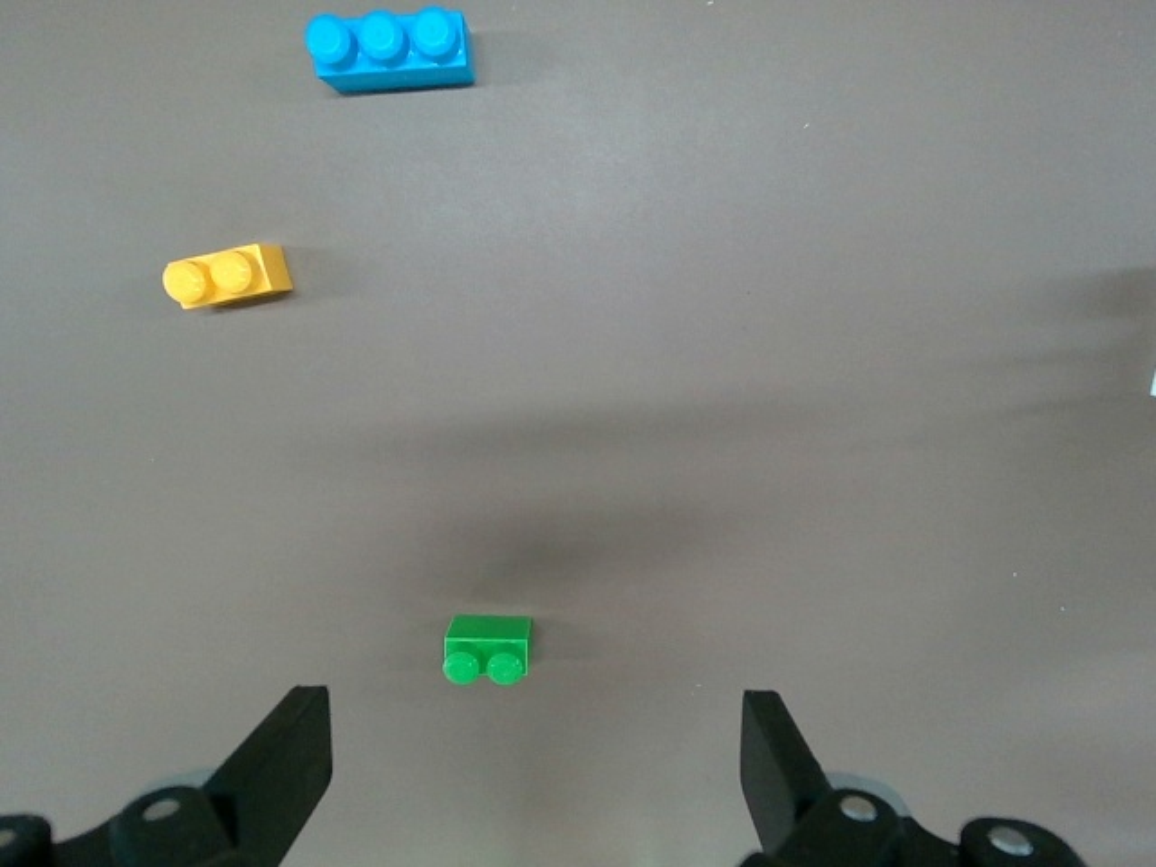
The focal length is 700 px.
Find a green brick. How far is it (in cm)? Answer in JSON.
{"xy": [490, 647], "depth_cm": 53.3}
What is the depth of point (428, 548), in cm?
55.6
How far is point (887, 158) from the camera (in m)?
0.484
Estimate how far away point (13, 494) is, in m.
0.541
